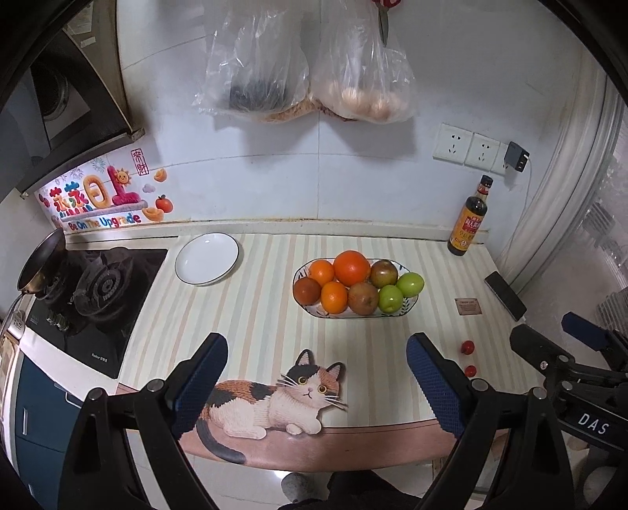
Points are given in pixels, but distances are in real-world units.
**What is the distance between the spot at pixel (210, 354) and the spot at pixel (302, 201), measured point to point?**
21.2 inches.

**I'd like to know the distance between the spot at pixel (392, 171) and the spot at pixel (237, 82).**
15.2 inches.

**Would the spot at pixel (392, 171) be farther from the viewpoint than the spot at pixel (302, 201)? (yes/no)**
No.

**From the camera's point of view, which is nearer: the spot at pixel (210, 354) or the spot at pixel (515, 235)?**
The spot at pixel (210, 354).

**Estimate how far from the lens the spot at pixel (237, 82) is.**
10.5 inches.

**Is the spot at pixel (418, 254) nearer the camera than the spot at pixel (322, 312) is? (yes/no)**
No.

**Between the spot at pixel (322, 312) and the spot at pixel (515, 235), what's the distance?**
23.8 inches.

